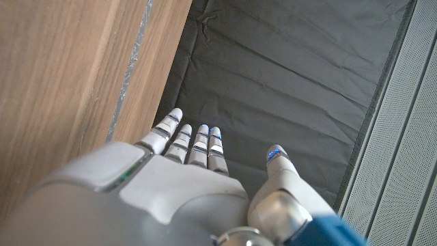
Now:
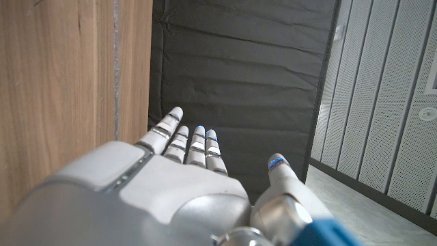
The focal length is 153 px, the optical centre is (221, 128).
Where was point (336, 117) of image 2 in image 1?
hidden
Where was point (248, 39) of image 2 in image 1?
[292, 69]
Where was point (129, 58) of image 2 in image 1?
[153, 50]
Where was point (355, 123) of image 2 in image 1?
[365, 183]
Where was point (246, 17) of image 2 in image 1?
[295, 45]
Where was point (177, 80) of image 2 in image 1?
[199, 94]
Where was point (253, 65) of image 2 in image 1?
[291, 100]
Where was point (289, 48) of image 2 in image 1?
[333, 92]
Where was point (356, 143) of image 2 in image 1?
[364, 205]
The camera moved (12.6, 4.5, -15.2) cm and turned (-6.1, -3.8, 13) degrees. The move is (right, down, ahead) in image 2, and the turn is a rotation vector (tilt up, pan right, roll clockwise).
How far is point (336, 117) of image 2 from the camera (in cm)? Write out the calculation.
Same point in image 1: hidden, so can't triangulate
Depth ≈ 151.6 cm
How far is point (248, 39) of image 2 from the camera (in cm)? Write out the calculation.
Same point in image 1: (292, 69)
Lens distortion: small, but non-square pixels can throw off triangulation
Depth ≈ 69.4 cm
